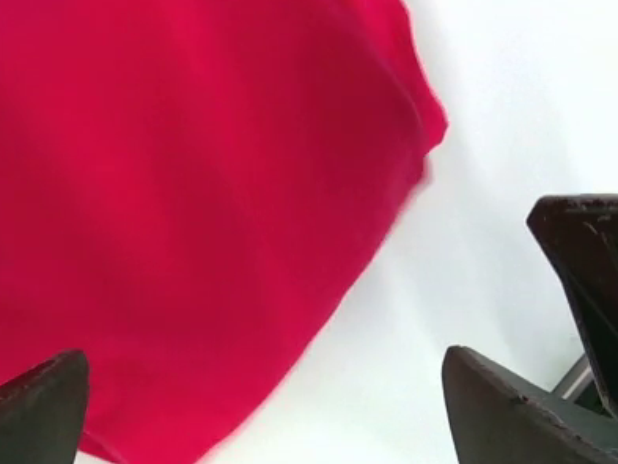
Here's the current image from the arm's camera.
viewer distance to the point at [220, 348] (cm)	22.2
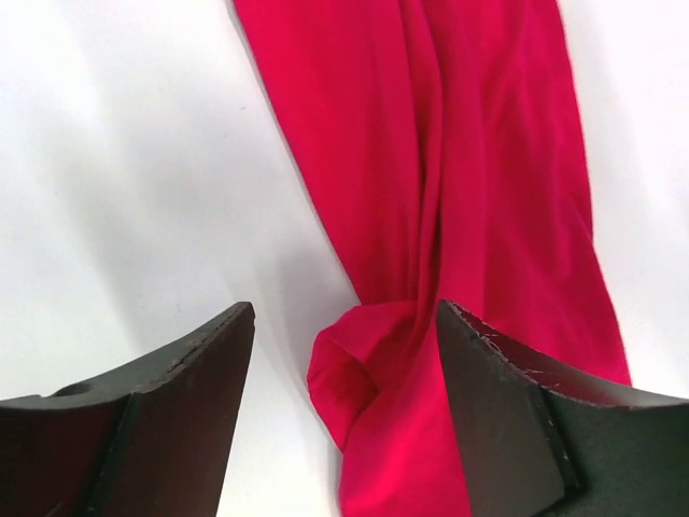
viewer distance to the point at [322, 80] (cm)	19.4
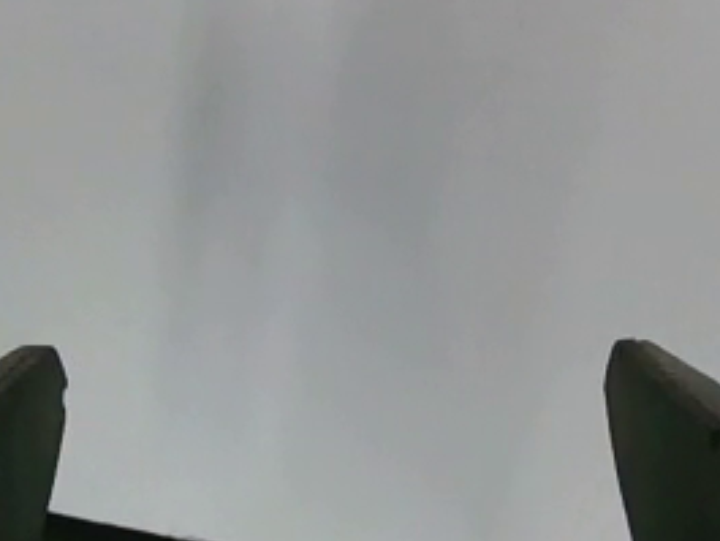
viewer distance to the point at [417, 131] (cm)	25.2
